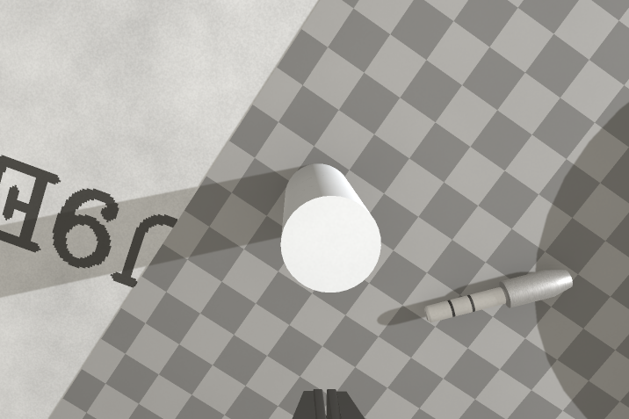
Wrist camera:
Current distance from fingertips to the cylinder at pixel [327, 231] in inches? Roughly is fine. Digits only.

2

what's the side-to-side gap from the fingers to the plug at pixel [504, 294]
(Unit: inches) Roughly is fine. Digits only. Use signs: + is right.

3

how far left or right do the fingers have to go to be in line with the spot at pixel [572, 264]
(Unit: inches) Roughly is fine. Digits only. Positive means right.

4

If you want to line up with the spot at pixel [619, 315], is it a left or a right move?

right

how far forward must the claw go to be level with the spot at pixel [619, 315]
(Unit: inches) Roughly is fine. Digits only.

3

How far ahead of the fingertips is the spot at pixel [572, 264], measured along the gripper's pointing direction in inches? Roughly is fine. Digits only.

3

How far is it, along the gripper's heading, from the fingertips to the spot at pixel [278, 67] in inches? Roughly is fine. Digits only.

3

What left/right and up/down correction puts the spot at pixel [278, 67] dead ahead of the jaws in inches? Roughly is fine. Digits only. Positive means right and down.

(-1, -3)

